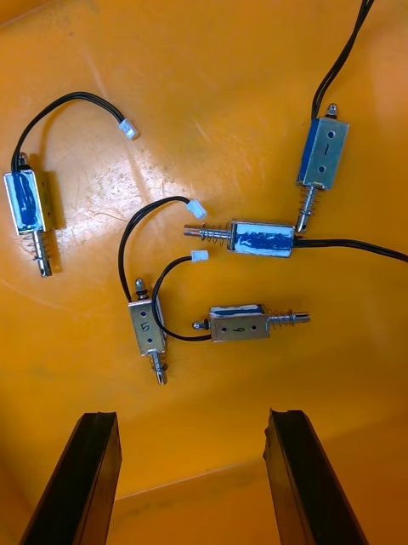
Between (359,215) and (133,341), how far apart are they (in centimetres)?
13.8

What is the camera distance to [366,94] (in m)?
0.16

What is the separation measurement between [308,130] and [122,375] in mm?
163

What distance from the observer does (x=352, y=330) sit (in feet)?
0.60

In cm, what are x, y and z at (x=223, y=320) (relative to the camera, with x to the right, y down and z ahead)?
(1.4, 2.8, 16.9)

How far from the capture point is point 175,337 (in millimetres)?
177

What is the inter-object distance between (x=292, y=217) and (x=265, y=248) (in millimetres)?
25

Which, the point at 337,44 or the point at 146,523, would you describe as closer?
the point at 337,44

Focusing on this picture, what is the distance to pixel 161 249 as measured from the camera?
17.7 centimetres

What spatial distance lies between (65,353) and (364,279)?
0.562ft

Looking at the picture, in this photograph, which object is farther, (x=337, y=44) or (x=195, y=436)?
(x=195, y=436)

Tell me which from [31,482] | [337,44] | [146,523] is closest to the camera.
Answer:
[337,44]

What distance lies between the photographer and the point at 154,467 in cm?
20.7

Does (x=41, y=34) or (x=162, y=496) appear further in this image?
(x=162, y=496)

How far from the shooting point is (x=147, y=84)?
161 millimetres

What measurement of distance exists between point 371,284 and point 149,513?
18.5 centimetres

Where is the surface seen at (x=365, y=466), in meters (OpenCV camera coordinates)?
(0.090, 0.108, 0.176)

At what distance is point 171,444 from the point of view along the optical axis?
0.667ft

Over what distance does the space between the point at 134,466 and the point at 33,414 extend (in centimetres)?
7.0

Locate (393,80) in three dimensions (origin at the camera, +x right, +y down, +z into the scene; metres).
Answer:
(0.093, -0.086, 0.155)

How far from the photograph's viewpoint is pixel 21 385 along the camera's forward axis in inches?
7.79

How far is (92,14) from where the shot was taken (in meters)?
0.15

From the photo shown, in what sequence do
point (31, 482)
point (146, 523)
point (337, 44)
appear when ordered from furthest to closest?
1. point (31, 482)
2. point (146, 523)
3. point (337, 44)
